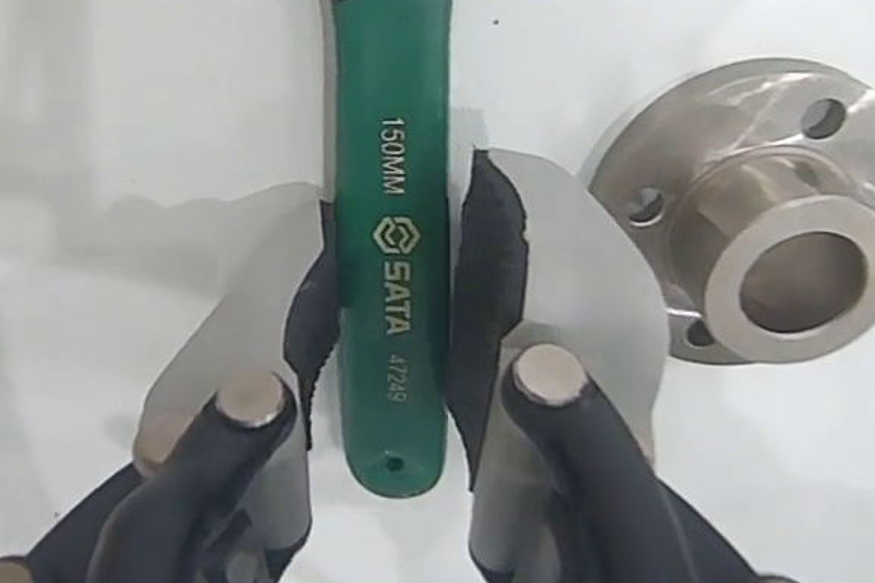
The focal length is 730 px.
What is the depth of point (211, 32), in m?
0.117
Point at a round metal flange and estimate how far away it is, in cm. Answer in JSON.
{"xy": [769, 200], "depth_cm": 10.3}
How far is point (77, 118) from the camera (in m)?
0.125
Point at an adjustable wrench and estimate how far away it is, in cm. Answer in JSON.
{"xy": [385, 49], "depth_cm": 10.8}
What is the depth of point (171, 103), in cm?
12.3
